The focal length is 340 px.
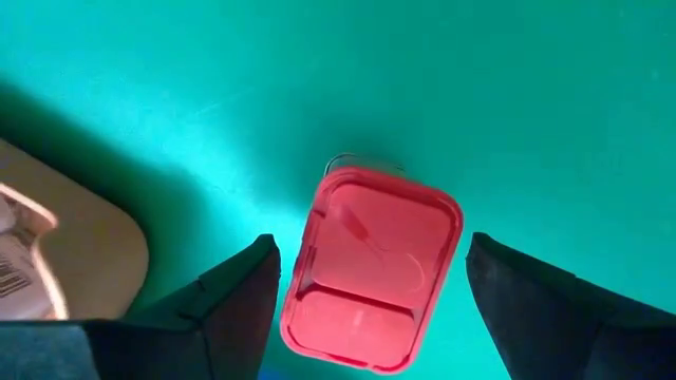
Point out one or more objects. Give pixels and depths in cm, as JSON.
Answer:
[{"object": "red square spice tin", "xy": [370, 268], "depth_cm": 10.7}]

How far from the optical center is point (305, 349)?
4.44 inches

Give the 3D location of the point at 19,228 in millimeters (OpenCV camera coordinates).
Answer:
(-175, 19, 185)

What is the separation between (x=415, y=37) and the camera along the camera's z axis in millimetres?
174

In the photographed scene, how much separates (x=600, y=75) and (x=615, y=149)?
0.040 metres

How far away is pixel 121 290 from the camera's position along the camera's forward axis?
0.159 metres

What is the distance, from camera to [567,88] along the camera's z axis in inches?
6.96

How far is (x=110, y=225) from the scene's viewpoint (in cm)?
16.5

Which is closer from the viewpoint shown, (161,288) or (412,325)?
(412,325)

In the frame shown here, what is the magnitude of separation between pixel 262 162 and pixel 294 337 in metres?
0.100

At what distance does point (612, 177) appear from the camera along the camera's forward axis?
0.601ft

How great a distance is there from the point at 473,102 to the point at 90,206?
0.653ft

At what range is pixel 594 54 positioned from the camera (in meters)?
0.174

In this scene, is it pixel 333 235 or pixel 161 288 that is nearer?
pixel 333 235

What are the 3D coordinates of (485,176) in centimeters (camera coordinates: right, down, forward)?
(7.8, -1.0, 18.4)

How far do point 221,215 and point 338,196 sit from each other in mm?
107

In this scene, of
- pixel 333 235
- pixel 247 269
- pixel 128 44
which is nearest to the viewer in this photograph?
pixel 247 269

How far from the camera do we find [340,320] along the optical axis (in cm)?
11.0
